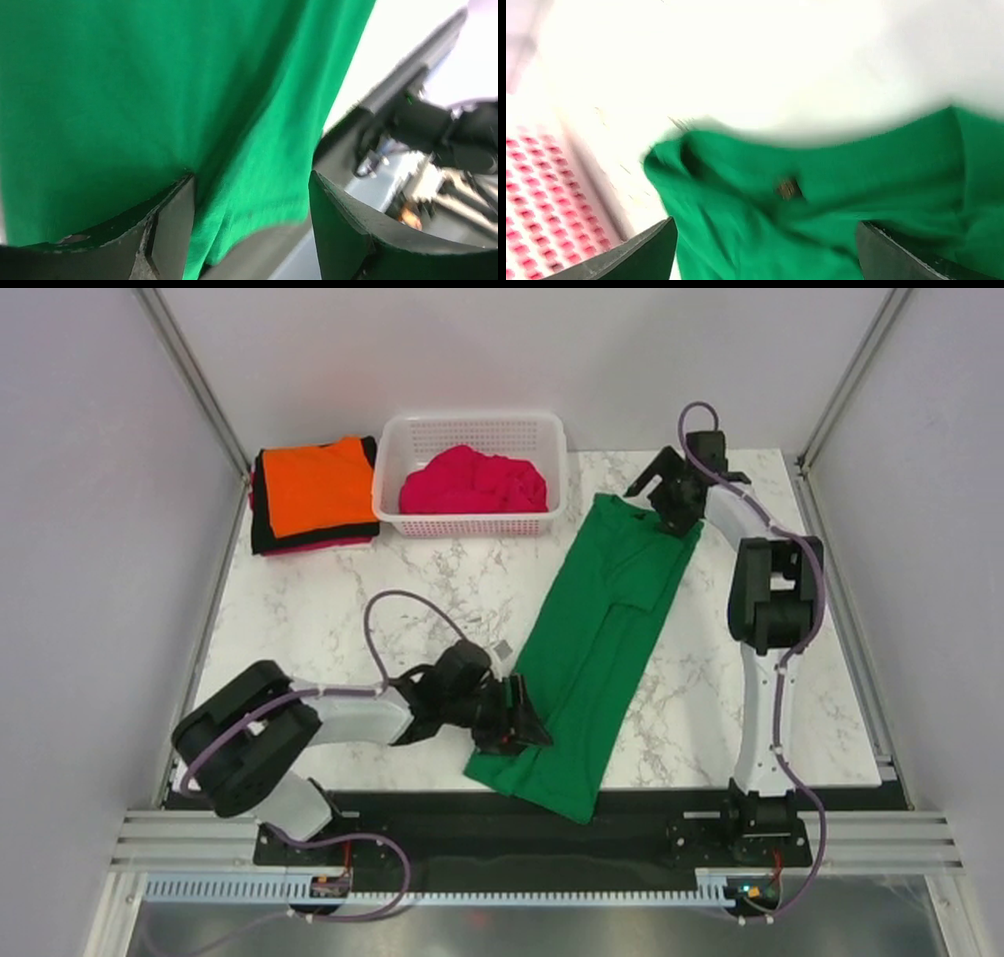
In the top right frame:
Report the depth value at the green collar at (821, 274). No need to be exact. 0.16 metres
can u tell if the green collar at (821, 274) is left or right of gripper right
